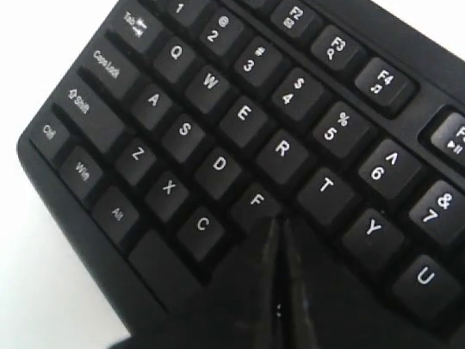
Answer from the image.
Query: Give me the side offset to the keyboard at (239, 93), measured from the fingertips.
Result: Left by 14 mm.
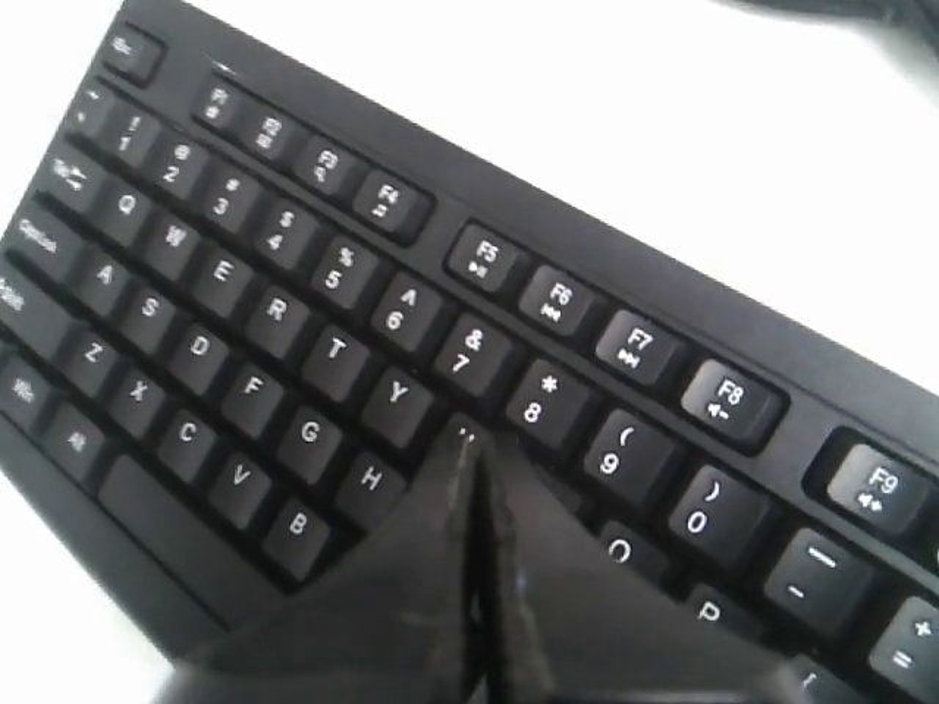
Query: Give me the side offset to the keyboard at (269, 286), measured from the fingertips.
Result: Left by 50 mm.
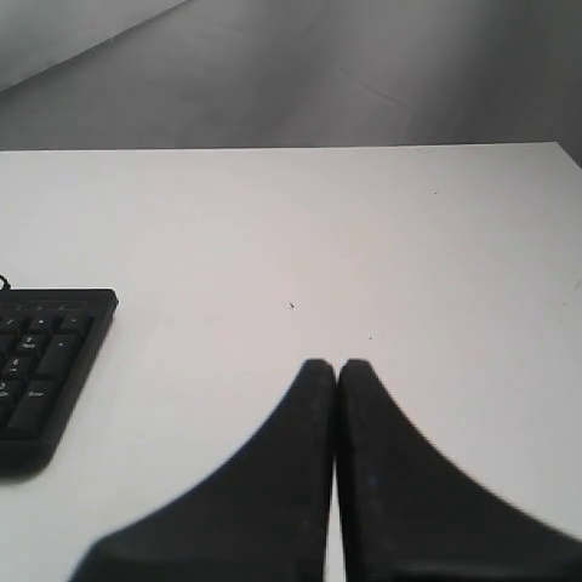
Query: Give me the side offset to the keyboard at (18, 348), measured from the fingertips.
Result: Left by 184 mm.
